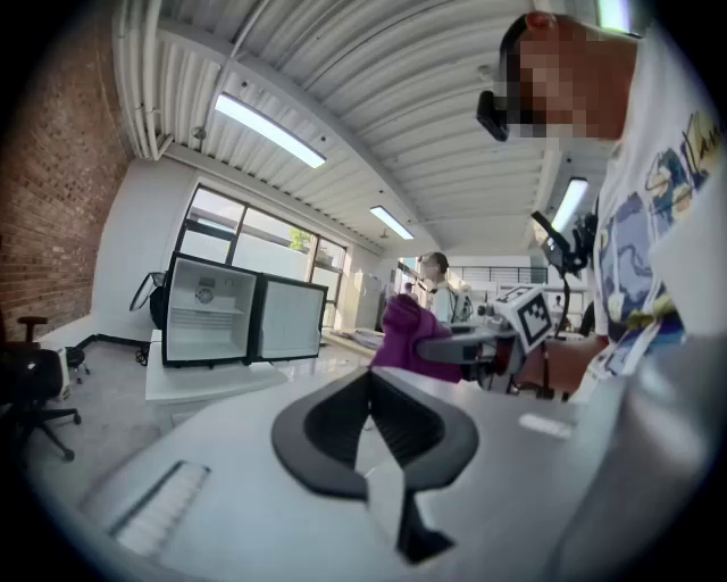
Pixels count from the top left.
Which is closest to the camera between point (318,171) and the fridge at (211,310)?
The fridge at (211,310)
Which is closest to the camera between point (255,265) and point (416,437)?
Point (416,437)
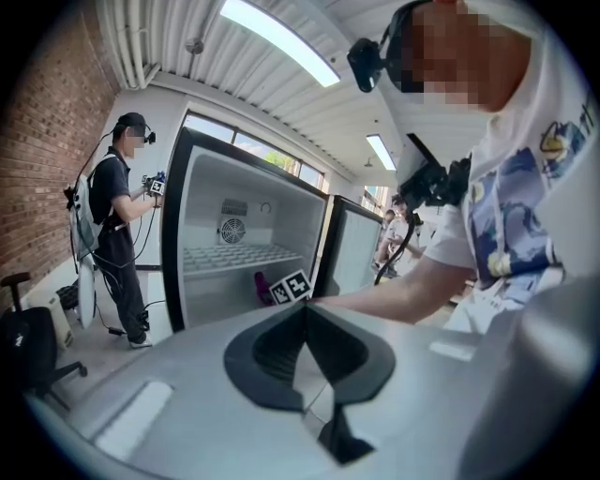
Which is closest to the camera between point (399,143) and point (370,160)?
Point (399,143)
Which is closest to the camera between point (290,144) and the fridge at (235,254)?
The fridge at (235,254)
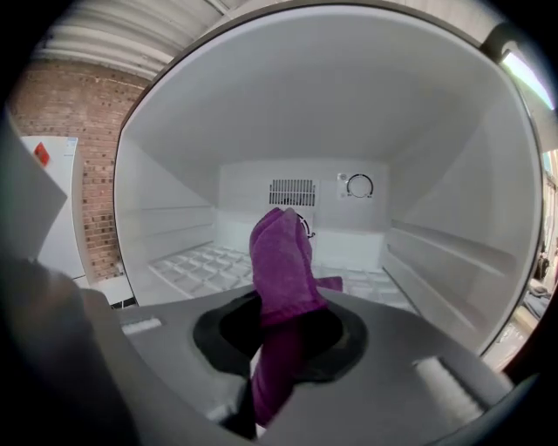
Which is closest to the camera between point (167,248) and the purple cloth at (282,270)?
The purple cloth at (282,270)
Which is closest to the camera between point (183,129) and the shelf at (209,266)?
Point (183,129)
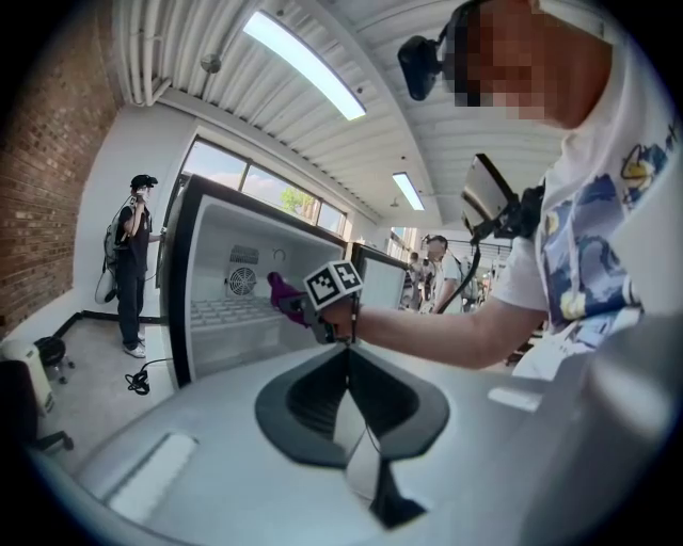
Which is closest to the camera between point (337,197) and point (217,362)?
Point (217,362)
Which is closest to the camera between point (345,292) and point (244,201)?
Point (244,201)
